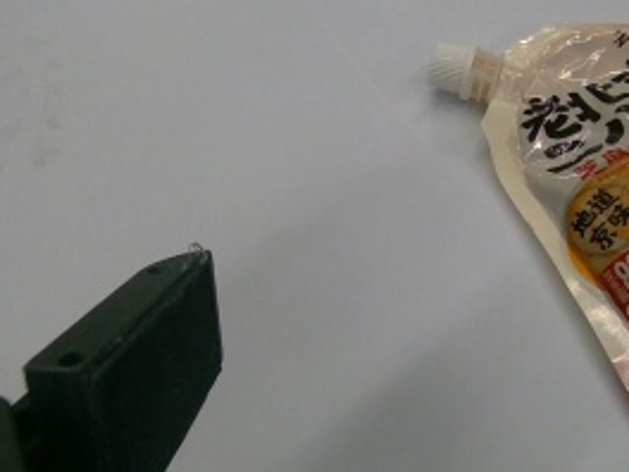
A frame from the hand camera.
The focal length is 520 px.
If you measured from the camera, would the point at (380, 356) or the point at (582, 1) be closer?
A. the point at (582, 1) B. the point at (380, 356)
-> B
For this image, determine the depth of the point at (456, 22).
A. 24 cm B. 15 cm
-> A
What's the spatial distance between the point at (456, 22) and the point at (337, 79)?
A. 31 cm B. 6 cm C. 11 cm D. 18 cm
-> B
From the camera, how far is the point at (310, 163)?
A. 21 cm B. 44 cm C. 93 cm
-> A
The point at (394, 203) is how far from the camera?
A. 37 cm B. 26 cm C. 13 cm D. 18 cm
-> D
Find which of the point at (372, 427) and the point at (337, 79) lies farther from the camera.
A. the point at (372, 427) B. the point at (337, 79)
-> B
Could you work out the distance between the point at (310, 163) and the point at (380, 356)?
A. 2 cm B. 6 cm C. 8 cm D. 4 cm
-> C
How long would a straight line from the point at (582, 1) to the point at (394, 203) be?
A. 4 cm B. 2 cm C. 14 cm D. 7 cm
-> C
